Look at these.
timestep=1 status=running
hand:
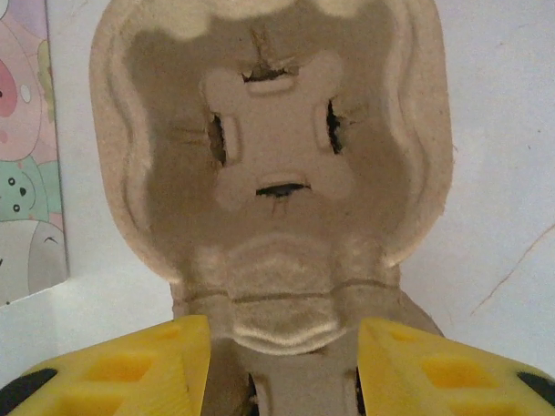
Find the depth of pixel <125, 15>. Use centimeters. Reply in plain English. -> Measured from the camera, pixel <125, 15> is 10.8cm away.
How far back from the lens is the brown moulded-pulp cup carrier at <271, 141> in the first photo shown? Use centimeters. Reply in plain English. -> The z-distance from the camera to the brown moulded-pulp cup carrier at <271, 141> in the first photo shown is 14.4cm.
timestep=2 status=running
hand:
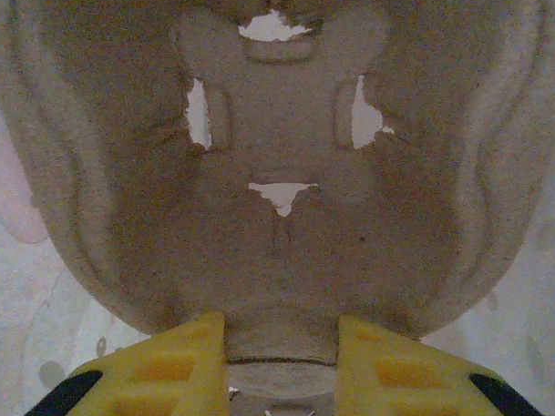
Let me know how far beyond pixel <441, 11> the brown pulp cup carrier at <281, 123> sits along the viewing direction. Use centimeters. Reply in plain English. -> The brown pulp cup carrier at <281, 123> is more remote from the camera than pixel <441, 11> by 3.6cm.
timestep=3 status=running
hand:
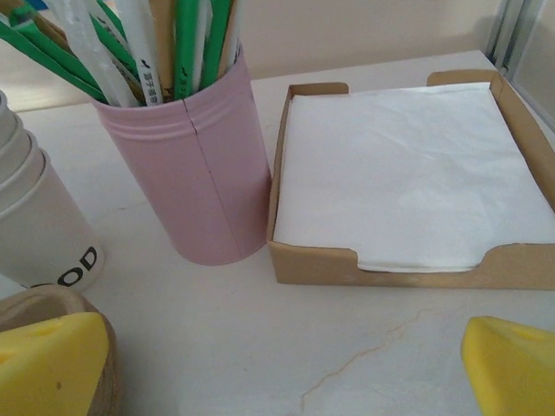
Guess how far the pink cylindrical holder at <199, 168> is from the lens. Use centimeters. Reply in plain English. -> Relative to the camera, the pink cylindrical holder at <199, 168> sits at a depth of 22.8cm.
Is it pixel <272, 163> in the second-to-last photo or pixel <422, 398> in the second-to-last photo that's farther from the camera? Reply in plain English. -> Comparing pixel <422, 398> in the second-to-last photo and pixel <272, 163> in the second-to-last photo, the more distant object is pixel <272, 163> in the second-to-last photo.
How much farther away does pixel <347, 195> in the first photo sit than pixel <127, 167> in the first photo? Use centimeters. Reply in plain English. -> Measured from the camera, pixel <347, 195> in the first photo sits behind pixel <127, 167> in the first photo by 2.8cm.
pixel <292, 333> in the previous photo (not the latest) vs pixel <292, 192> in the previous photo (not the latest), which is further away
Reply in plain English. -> Of the two, pixel <292, 333> in the previous photo (not the latest) and pixel <292, 192> in the previous photo (not the latest), the farther is pixel <292, 192> in the previous photo (not the latest).
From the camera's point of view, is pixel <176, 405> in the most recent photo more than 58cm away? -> no
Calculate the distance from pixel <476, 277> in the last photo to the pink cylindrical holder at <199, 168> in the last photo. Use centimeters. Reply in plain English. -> Pixel <476, 277> in the last photo and the pink cylindrical holder at <199, 168> in the last photo sit about 20.3cm from each other.
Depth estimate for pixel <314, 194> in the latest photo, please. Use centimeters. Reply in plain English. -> The z-distance from the camera to pixel <314, 194> in the latest photo is 28.5cm.
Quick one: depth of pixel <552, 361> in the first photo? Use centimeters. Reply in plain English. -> Relative to the camera, pixel <552, 361> in the first photo sits at a depth of 18.1cm.
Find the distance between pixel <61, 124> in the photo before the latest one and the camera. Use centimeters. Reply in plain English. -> The estimated depth of pixel <61, 124> in the photo before the latest one from the camera is 7.1cm.
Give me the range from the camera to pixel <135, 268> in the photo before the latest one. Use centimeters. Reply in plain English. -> The camera is separated from pixel <135, 268> in the photo before the latest one by 9.4cm.
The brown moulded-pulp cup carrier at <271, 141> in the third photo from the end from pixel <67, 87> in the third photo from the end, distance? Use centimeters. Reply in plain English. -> The brown moulded-pulp cup carrier at <271, 141> in the third photo from the end and pixel <67, 87> in the third photo from the end sit about 13.3cm from each other.
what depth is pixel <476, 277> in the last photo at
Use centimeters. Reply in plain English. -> Seen from the camera, pixel <476, 277> in the last photo lies at a depth of 24.8cm.
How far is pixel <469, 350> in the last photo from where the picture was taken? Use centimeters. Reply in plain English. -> The z-distance from the camera to pixel <469, 350> in the last photo is 9.2cm.
